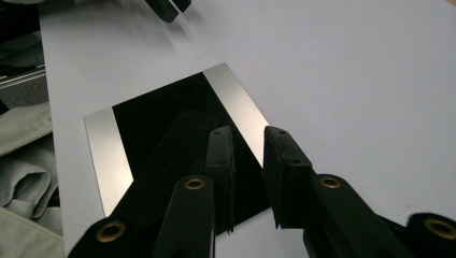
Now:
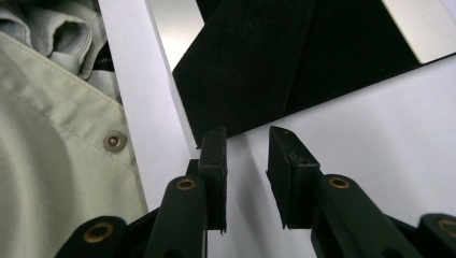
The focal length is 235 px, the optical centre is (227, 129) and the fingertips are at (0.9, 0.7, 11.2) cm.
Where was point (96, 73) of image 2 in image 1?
[49, 210]
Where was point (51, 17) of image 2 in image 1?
[16, 169]
